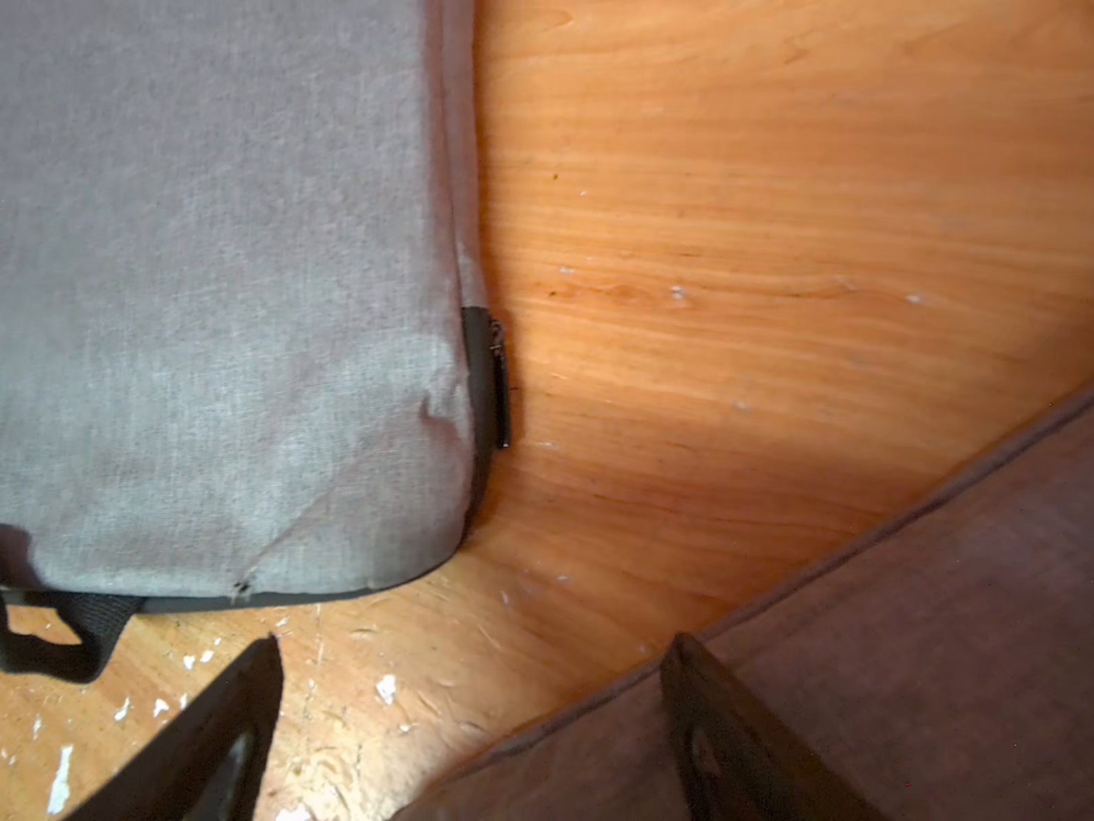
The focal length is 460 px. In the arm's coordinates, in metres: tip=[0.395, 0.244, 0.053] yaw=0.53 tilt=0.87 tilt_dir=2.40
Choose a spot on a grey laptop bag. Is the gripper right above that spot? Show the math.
Grey laptop bag: pixel (151, 284)
Where the gripper would land: (527, 649)
Error right in the image ~ -0.105 m
Error up in the image ~ 0.099 m
Image right, in the arm's axes = (cos(yaw), sin(yaw)) = (cos(0.53), sin(0.53)) = (0.863, 0.506)
Image up, in the arm's axes = (-sin(yaw), cos(yaw)) = (-0.506, 0.863)
Move = error right * image right + error up * image up = -0.105 * (0.863, 0.506) + 0.099 * (-0.506, 0.863) = (-0.141, 0.032) m
New position = tip + move = (0.395, 0.244) + (-0.141, 0.032) = (0.254, 0.276) m
Distance to move = sqrt((-0.141)**2 + 0.032**2) = 0.145 m
Lined up (within 0.02 m)? 0.145 >= 0.02, so no
